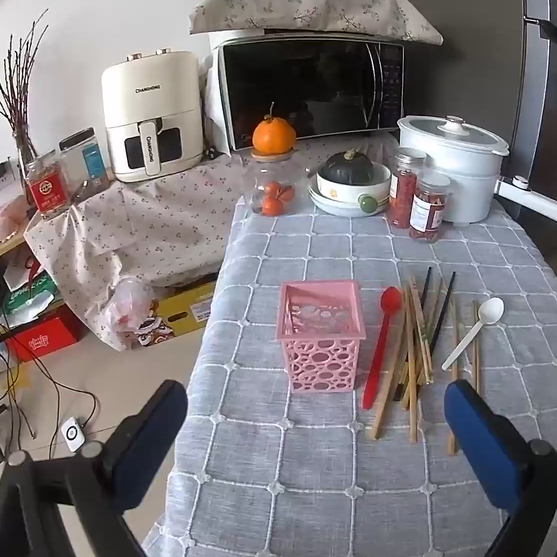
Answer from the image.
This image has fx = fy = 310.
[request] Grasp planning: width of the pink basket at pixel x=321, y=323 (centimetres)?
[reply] 7.5cm.
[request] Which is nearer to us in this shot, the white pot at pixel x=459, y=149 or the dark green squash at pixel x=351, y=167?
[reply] The white pot.
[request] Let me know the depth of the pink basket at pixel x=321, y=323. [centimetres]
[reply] 29.9cm.
